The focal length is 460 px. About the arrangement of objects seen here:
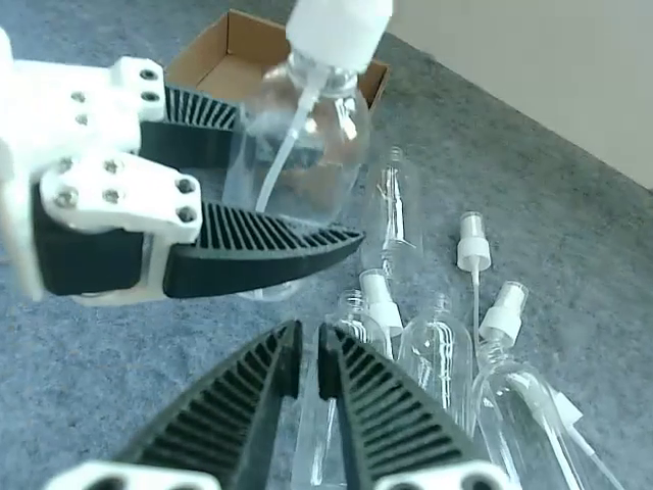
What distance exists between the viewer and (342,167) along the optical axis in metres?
0.144

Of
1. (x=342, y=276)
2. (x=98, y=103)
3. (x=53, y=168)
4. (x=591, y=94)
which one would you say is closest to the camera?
(x=53, y=168)

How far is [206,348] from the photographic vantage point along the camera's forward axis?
26.4 cm

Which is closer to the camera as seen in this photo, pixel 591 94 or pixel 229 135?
pixel 229 135

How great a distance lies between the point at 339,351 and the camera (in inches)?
4.42

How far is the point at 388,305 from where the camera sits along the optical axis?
0.282 meters

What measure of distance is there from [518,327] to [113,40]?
41.0 centimetres

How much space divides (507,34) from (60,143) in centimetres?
44.9

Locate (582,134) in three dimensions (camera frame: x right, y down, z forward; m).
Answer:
(0.239, -0.110, 0.454)

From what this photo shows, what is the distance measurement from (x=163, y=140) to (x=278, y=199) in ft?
0.142

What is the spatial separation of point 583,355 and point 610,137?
0.782ft

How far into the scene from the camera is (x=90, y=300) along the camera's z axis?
13.2 cm

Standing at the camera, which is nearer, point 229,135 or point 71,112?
point 71,112

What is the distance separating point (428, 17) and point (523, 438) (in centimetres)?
42.0

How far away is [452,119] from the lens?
0.438 metres

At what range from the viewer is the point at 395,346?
0.288 metres

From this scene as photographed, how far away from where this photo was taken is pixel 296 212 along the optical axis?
150 millimetres

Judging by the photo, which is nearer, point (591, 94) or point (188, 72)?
point (188, 72)

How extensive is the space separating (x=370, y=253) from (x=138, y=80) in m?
0.207

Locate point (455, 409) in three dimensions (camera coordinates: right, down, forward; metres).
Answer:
(0.069, 0.096, 0.271)

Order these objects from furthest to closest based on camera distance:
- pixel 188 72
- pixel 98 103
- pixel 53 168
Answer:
pixel 188 72, pixel 98 103, pixel 53 168

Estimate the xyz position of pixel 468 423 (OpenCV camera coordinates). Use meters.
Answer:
(0.076, 0.103, 0.267)

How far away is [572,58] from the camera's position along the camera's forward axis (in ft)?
1.390
